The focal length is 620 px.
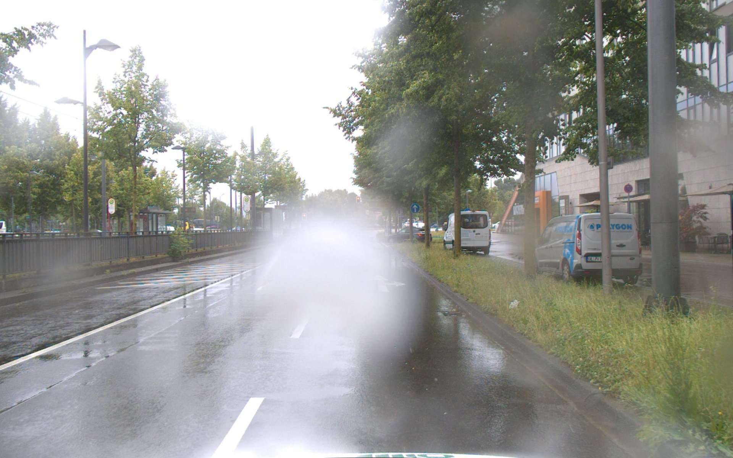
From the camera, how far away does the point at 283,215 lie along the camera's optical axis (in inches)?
2419

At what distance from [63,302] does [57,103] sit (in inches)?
222

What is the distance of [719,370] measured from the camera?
15.0 feet

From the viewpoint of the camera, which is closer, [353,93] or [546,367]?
[546,367]

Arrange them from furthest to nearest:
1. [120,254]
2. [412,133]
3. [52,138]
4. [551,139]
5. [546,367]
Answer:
1. [52,138]
2. [412,133]
3. [120,254]
4. [551,139]
5. [546,367]

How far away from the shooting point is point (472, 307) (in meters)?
11.6

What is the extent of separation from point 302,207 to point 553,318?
217 feet

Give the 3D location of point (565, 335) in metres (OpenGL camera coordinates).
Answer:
(2.23, -1.22, -7.13)

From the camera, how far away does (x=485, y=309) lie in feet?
34.9

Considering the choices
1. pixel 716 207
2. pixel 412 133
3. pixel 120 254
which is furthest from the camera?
pixel 716 207

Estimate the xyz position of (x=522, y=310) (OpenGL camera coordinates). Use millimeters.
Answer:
(2276, -1234, -9338)

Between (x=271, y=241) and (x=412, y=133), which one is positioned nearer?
(x=412, y=133)

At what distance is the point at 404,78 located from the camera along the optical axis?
45.9 ft

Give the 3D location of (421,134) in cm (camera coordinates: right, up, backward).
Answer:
(180, 318, -2275)

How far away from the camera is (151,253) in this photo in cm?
2265

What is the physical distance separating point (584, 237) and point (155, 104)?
1552 cm

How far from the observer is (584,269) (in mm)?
15303

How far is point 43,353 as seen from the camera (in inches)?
290

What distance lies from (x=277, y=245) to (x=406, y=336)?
1906 cm

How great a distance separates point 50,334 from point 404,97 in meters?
11.6

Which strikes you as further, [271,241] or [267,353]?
[271,241]

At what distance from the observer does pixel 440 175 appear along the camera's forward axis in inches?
1162

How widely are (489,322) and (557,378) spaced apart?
132 inches
